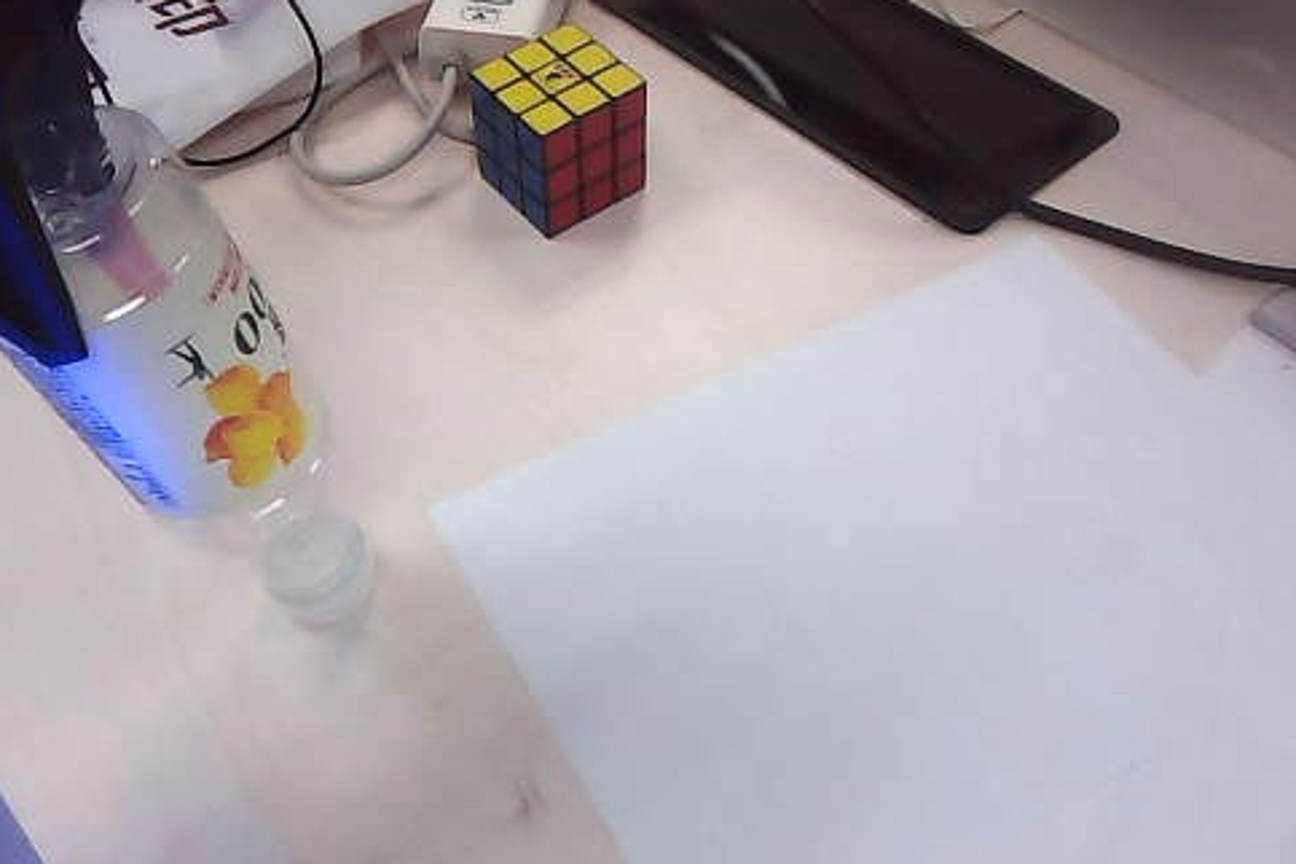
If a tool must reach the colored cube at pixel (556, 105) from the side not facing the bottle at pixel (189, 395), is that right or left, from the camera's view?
Right
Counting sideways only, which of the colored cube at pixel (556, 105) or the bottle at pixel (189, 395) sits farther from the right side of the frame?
The bottle
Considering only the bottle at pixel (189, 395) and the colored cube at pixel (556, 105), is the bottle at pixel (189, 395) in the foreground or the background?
The foreground
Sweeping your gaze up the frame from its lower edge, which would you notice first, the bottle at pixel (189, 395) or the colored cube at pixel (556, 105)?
The bottle
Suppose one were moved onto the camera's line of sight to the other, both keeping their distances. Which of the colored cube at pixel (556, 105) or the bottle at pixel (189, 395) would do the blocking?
The bottle
